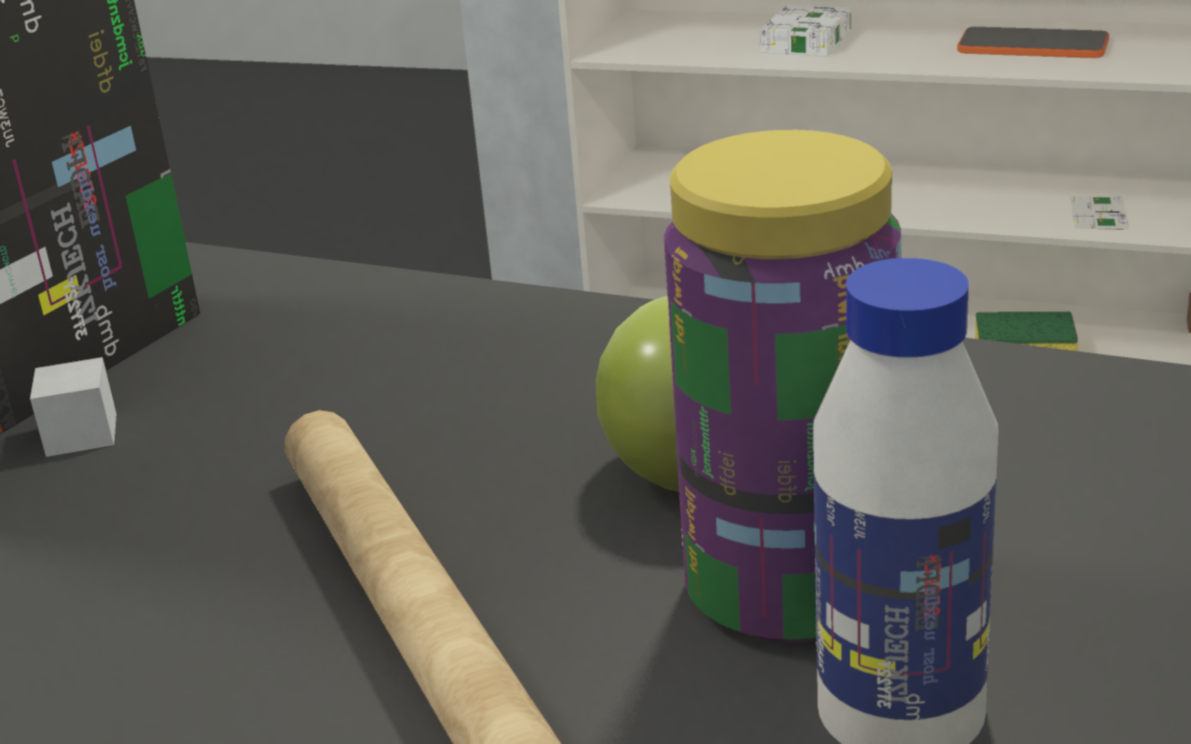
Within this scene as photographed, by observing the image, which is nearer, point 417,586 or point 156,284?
point 417,586

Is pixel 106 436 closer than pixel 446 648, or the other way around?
pixel 446 648

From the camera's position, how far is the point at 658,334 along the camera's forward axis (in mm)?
553

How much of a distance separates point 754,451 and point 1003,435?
0.168m

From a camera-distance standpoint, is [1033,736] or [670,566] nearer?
[1033,736]

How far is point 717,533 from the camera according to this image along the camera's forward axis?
0.490 m

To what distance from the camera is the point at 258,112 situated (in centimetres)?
334.0

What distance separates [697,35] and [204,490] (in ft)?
4.377

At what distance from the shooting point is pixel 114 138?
0.681 m

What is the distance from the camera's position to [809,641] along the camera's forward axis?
50.4 centimetres

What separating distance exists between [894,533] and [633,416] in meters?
0.149

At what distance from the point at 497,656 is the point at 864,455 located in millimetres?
128

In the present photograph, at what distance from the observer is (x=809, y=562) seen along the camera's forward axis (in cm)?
48.4

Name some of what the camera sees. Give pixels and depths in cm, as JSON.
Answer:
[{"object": "jar", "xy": [762, 355], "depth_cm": 45.3}, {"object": "bottle", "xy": [904, 514], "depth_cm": 41.7}]

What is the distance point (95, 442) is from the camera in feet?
2.108

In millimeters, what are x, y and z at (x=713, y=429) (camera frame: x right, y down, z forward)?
(34, 16, 473)

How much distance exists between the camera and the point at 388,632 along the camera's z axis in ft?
1.722

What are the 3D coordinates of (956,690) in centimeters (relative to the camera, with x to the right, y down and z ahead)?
(9.7, 8.6, 44.7)
